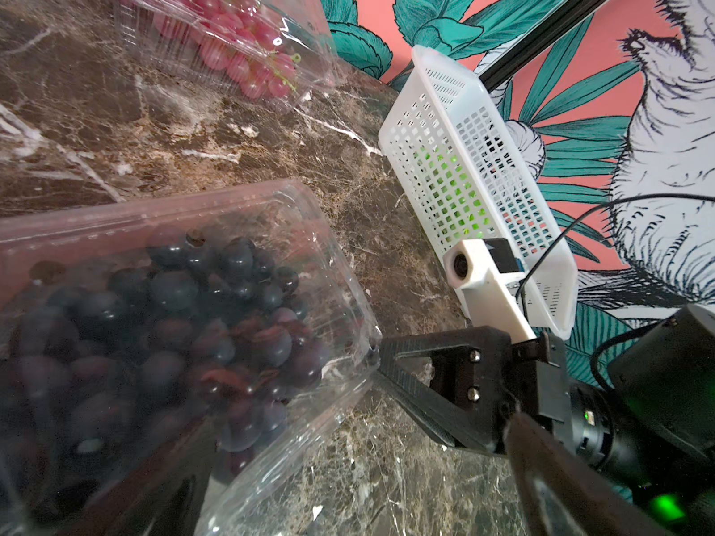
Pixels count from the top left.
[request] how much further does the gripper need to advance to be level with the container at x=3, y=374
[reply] 1.1 centimeters or so.
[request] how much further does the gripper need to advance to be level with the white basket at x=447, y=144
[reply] 27.8 centimeters or so.
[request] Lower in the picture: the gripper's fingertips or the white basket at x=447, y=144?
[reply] The gripper's fingertips are lower in the picture.
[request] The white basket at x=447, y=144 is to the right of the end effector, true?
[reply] yes
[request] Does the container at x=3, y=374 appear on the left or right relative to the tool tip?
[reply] Left for the container at x=3, y=374.
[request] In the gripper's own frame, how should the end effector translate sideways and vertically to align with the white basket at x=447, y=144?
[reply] The gripper should go 9.6 centimeters to the right and 4.6 centimeters up.
